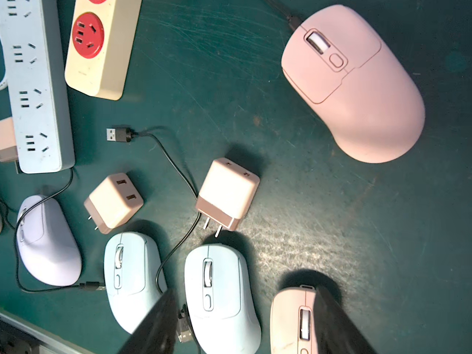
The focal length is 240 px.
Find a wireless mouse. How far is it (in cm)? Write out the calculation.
Pixel: (355, 83)
Edge pixels: (304, 21), (406, 152)
Size in pixels = √((406 - 304)² + (152 - 21)²) = 166 px
Real size ≈ 10.8 cm
Distance = focal length × real size / size in pixels = 240 × 10.8 / 166 = 15.6 cm
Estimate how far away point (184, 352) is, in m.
0.265
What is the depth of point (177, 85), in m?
0.232
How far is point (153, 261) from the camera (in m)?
0.246
